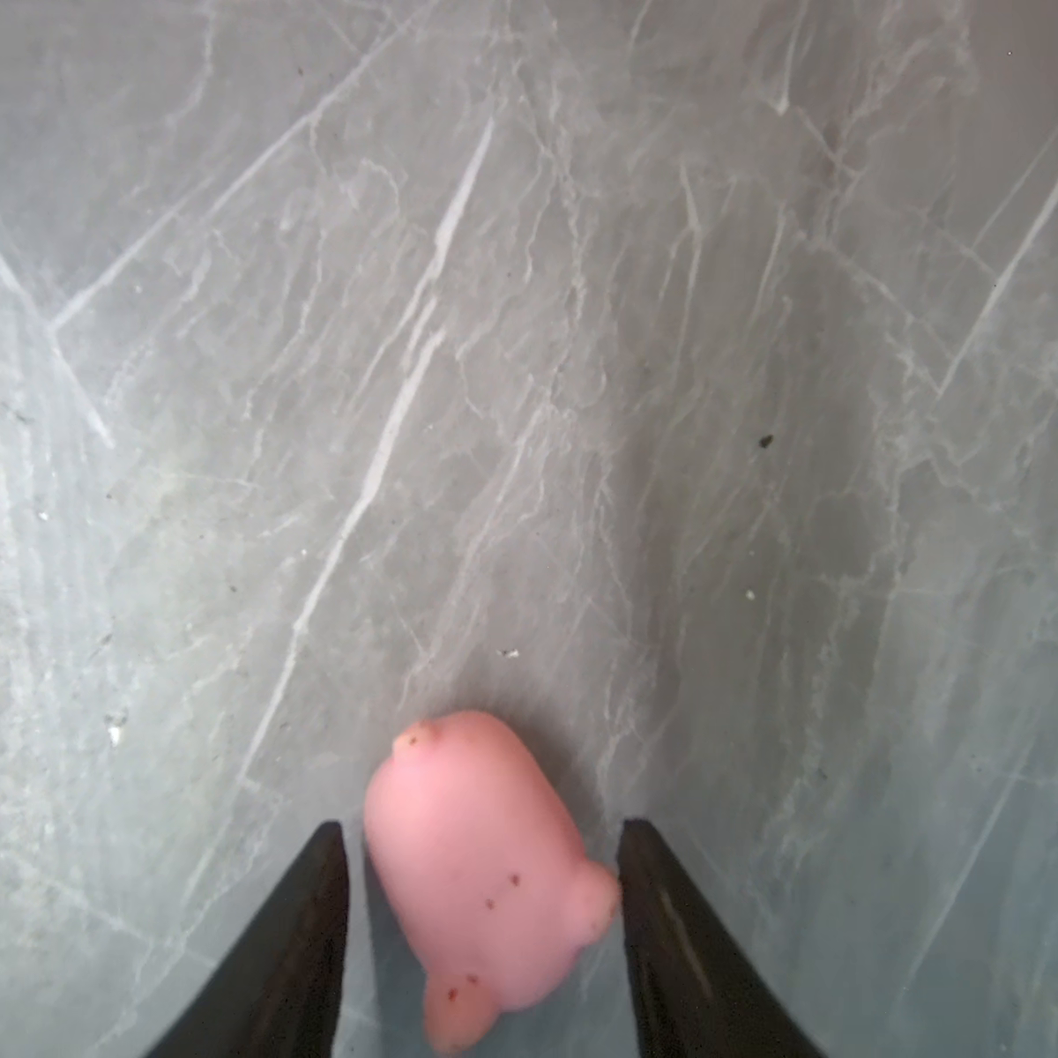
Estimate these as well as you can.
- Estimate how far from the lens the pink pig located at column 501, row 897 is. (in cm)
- I'd say 8.8 centimetres.
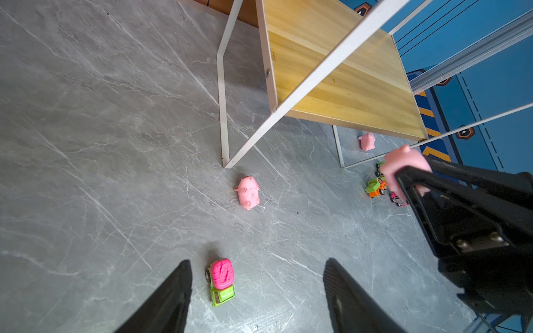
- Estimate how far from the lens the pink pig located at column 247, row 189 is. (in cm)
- I'd say 27.2 centimetres.
